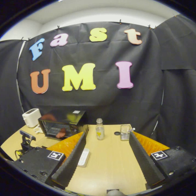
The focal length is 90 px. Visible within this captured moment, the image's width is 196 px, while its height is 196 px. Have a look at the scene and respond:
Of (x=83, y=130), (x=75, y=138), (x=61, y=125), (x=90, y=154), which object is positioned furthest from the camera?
(x=61, y=125)

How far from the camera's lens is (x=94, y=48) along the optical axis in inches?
30.16

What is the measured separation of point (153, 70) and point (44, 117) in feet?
3.643

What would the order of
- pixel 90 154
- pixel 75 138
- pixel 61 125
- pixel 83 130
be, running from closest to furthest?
pixel 75 138, pixel 90 154, pixel 83 130, pixel 61 125

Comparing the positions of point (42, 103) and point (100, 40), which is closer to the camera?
point (100, 40)

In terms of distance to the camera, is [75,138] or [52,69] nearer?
[75,138]

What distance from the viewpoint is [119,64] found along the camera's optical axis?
771 millimetres

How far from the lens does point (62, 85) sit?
2.839 feet

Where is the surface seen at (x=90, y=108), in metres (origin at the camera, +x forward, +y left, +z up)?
(0.884, 0.077, -0.124)

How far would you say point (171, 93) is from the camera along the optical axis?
0.606 m

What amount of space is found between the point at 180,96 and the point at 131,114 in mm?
546

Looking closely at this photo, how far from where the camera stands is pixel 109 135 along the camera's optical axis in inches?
24.58

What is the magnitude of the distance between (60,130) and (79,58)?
0.790 m

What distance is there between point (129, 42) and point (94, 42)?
37.9 cm

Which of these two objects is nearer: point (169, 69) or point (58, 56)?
point (169, 69)

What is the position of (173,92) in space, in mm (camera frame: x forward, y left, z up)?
(590, -690, 63)

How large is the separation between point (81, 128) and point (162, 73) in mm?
981

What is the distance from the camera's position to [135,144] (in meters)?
0.101

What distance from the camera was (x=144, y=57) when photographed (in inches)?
28.58

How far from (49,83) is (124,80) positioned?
2.651 feet

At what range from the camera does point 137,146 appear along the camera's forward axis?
92mm

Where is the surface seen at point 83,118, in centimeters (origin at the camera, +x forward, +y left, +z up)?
(63.0, 10.9, -17.5)

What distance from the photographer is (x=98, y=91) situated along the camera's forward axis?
849 millimetres
